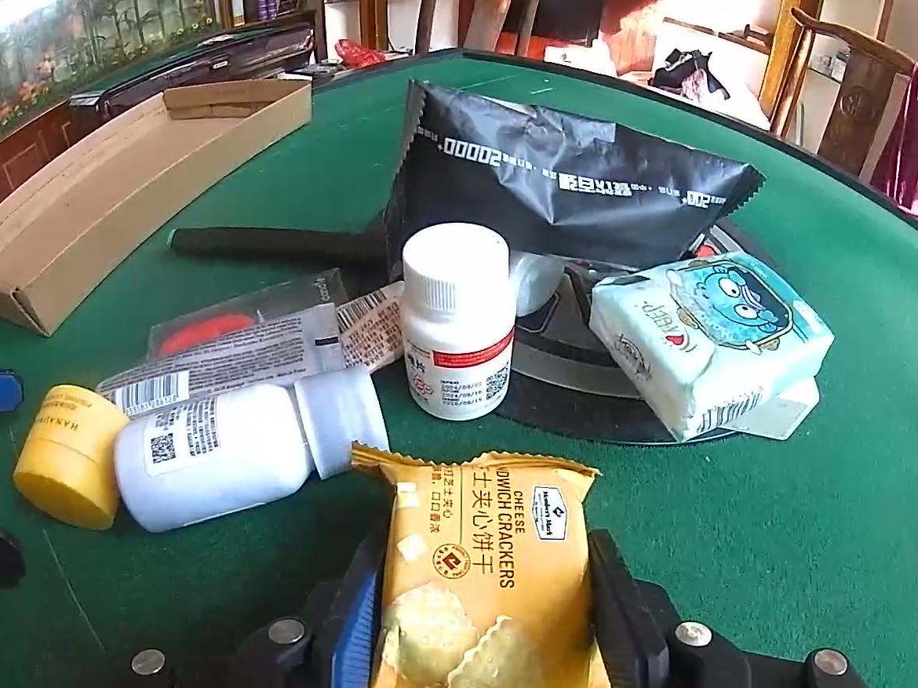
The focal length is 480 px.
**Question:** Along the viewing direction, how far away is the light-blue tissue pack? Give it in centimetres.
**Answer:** 13.0 cm

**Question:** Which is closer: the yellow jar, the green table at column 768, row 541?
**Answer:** The yellow jar

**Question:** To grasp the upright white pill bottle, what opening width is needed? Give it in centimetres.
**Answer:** 3.1 cm

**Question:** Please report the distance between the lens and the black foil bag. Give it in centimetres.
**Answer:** 13.0 cm

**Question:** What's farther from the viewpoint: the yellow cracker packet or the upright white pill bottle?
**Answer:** The upright white pill bottle

